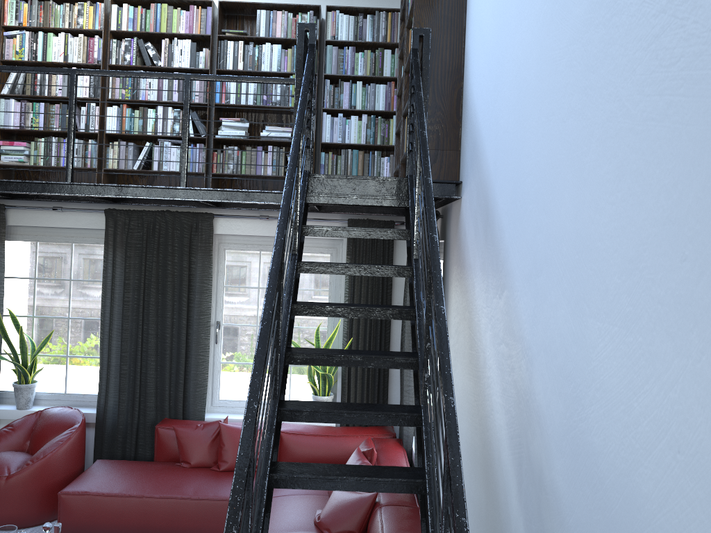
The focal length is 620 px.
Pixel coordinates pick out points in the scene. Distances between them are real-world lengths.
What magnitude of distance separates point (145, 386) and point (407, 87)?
3382 millimetres

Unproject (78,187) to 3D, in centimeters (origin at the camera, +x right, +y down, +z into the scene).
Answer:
(-201, -39, 447)

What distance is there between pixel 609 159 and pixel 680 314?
0.46 meters

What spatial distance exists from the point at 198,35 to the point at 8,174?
2050mm

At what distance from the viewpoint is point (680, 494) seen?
1057mm

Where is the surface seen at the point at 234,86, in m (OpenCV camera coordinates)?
(-1.01, -1.30, 5.14)

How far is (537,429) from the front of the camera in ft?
6.08

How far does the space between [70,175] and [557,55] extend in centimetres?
376

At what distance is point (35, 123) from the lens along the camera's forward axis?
5130 mm

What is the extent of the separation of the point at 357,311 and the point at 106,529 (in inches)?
116

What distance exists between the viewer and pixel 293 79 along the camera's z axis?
4480mm

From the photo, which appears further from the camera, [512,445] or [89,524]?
[89,524]

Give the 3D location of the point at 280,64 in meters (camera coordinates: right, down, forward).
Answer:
(-0.63, -1.49, 5.15)

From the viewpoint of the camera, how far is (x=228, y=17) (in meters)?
5.41

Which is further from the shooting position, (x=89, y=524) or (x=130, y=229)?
(x=130, y=229)

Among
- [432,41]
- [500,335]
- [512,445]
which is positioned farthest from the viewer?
[432,41]

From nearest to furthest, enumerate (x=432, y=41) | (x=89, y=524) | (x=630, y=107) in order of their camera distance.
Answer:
(x=630, y=107) < (x=432, y=41) < (x=89, y=524)

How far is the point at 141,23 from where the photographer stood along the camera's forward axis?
514cm

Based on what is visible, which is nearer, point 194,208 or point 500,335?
point 500,335

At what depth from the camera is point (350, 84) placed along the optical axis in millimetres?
5146

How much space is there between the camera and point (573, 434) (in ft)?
5.13

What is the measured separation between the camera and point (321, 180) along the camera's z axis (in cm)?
330

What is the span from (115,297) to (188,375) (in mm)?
917
